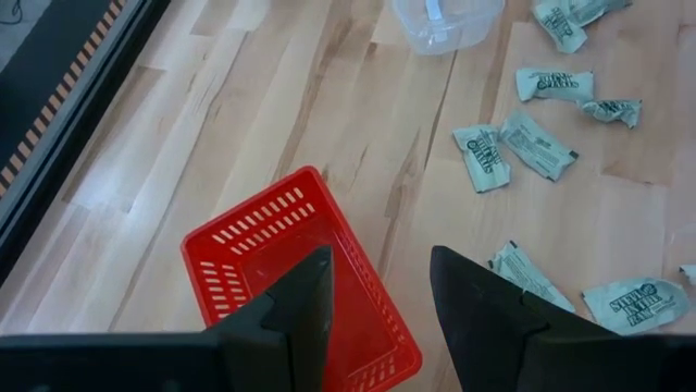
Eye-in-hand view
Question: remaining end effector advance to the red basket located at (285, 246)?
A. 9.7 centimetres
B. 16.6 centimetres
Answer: B

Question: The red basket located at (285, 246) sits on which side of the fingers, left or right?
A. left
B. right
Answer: A

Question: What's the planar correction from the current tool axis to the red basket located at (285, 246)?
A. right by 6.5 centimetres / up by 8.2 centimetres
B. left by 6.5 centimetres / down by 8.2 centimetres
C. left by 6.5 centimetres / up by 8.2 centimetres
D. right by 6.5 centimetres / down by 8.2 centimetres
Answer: B

